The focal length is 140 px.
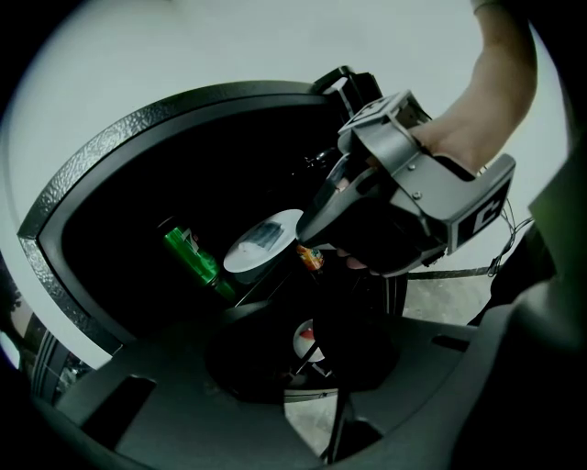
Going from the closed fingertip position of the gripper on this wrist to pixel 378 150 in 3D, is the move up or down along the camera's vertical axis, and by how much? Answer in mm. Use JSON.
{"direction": "up", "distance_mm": 118}

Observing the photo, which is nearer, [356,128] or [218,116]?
[218,116]

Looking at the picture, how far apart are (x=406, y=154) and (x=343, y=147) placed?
0.205 ft

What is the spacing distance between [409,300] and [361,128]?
3.386ft

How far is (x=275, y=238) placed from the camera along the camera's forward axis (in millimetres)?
194

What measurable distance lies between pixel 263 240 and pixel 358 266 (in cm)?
12.7

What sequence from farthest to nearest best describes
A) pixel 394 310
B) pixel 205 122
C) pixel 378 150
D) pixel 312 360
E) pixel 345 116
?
pixel 394 310 > pixel 312 360 > pixel 345 116 > pixel 378 150 > pixel 205 122

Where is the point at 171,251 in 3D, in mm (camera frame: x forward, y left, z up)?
(151, 169, -23)

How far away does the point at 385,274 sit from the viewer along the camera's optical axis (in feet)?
0.39

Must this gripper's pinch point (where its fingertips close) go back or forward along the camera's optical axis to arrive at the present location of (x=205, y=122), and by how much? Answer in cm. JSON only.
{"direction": "back", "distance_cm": 4.4}

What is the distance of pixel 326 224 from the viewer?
0.450ft

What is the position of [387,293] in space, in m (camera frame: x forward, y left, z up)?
(0.369, -0.286, -0.186)

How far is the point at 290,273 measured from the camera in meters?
0.46

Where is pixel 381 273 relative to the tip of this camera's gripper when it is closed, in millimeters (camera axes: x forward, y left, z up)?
(9, -74, 15)

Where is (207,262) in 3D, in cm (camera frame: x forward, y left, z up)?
(19.2, 13.7, -4.5)

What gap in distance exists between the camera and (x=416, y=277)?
74.0cm

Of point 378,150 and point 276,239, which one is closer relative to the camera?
point 378,150

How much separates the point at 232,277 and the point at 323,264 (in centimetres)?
26.0

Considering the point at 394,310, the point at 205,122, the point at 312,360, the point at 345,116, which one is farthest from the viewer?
the point at 394,310

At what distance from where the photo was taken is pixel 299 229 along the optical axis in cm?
15.1

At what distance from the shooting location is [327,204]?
0.13 meters

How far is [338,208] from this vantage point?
0.13m

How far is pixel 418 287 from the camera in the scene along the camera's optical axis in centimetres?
70.7

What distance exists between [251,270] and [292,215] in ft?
0.36

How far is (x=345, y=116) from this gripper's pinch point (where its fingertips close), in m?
0.25

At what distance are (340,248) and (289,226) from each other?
0.291 ft
